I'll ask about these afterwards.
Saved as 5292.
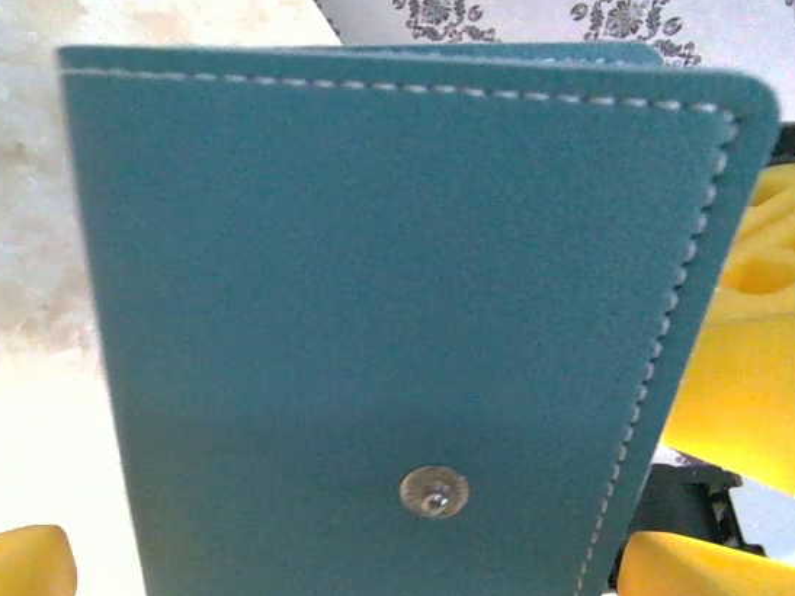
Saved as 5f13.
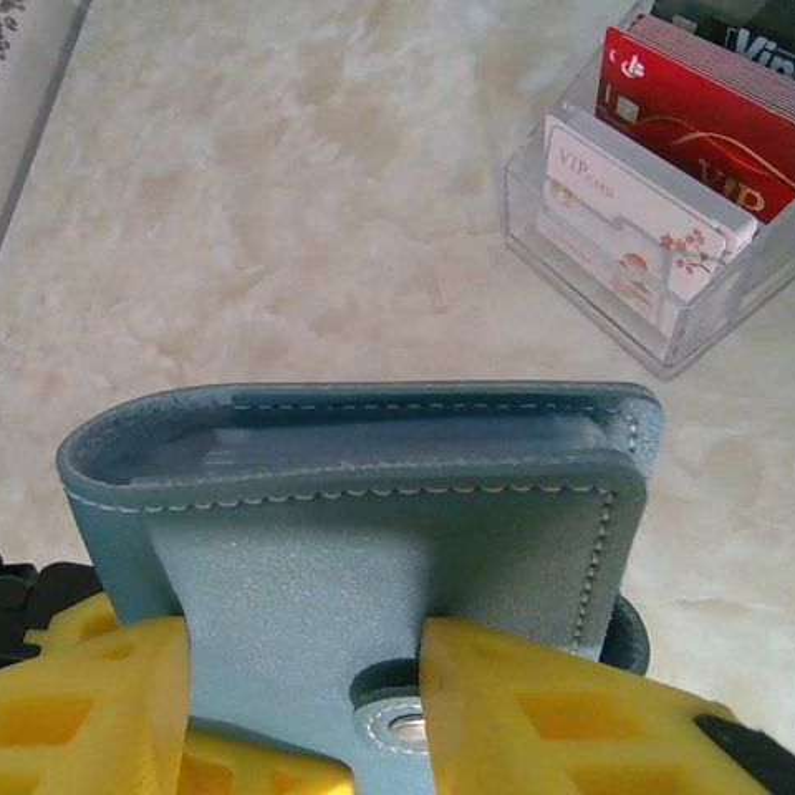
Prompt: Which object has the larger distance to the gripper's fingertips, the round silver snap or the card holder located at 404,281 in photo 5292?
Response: card holder

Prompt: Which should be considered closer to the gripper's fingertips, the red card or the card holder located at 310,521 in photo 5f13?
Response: card holder

